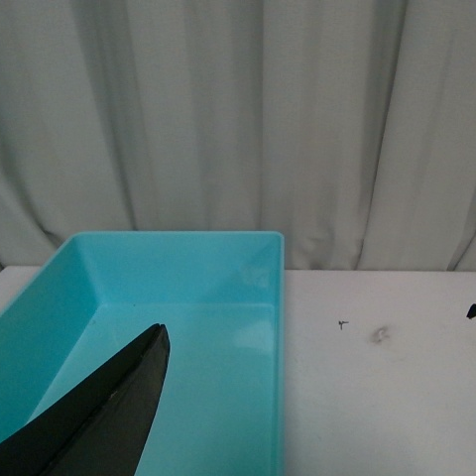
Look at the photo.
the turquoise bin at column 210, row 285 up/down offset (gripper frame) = 8.5 in down.
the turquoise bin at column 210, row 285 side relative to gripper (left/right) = Left.
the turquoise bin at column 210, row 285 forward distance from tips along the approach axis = 12.4 in.
